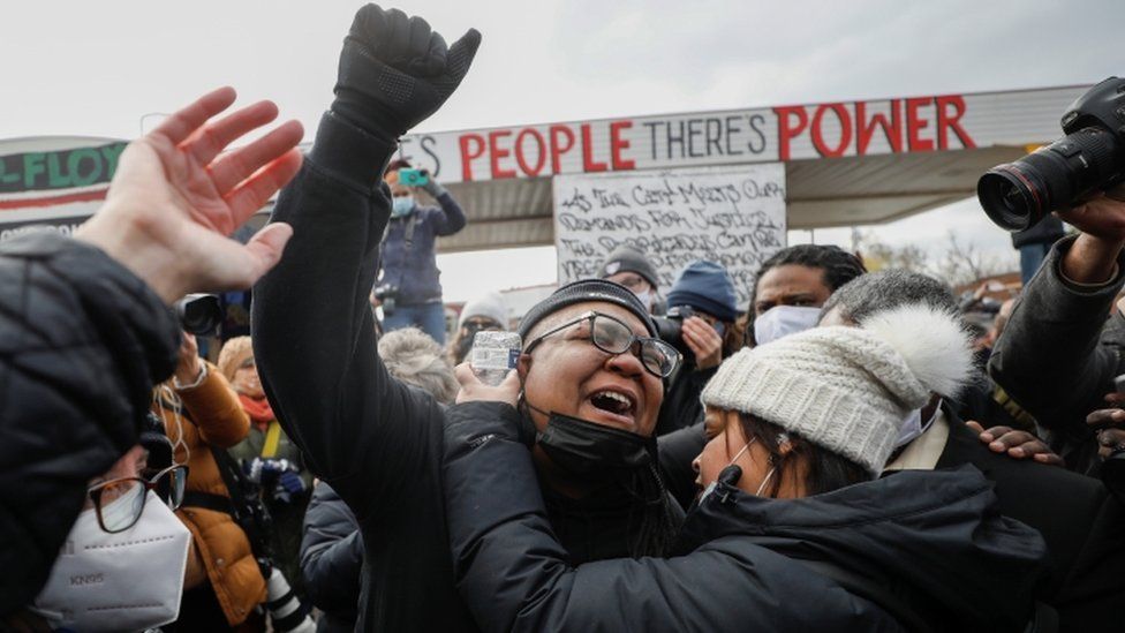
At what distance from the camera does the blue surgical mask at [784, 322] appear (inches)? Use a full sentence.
Measured from the camera, the blue surgical mask at [784, 322] is 60.9 in away.
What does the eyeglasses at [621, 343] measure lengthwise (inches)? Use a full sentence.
From one end to the other, the eyeglasses at [621, 343] is roughly 5.7 in.
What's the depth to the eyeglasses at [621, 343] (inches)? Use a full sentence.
The eyeglasses at [621, 343] appears at a camera distance of 43.5 in.
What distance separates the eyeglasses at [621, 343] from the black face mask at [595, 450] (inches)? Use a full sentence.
The vector from the eyeglasses at [621, 343] to the black face mask at [595, 450] has a length of 5.9 in.
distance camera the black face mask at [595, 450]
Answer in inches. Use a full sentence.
The black face mask at [595, 450] lies at roughly 39.3 in from the camera.
